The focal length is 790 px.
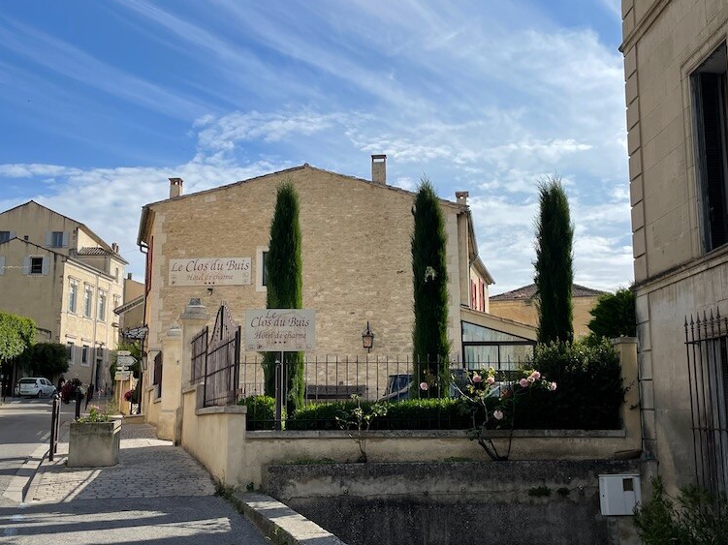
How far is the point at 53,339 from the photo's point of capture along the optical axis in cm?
4994

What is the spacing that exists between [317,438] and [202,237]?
15.3 metres

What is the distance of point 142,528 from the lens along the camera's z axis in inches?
306

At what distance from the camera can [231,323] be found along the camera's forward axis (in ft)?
36.3

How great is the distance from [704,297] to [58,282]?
48168 mm

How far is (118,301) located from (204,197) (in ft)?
126

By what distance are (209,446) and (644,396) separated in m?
5.95

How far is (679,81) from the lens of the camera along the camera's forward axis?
8733 mm

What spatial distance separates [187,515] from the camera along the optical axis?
8579mm

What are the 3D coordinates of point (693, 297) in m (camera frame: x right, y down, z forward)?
(3.43, 0.26, 8.28)

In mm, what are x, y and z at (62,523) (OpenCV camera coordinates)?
(-3037, 2529, 7959)

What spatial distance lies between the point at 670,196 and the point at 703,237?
825mm

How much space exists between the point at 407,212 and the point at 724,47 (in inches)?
638

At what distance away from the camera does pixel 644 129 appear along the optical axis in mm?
9542

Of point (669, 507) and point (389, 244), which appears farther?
point (389, 244)

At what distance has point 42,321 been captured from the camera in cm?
5022

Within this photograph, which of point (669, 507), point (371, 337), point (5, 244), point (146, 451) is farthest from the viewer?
point (5, 244)

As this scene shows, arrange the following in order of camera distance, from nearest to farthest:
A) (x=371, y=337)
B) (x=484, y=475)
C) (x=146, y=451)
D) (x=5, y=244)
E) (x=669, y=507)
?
(x=669, y=507), (x=484, y=475), (x=146, y=451), (x=371, y=337), (x=5, y=244)

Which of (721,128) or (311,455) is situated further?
(311,455)

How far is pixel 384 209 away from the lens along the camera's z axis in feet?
79.4

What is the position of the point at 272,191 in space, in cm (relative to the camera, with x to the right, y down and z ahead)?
(-280, -250, 2439)

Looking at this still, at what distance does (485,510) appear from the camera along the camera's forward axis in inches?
380
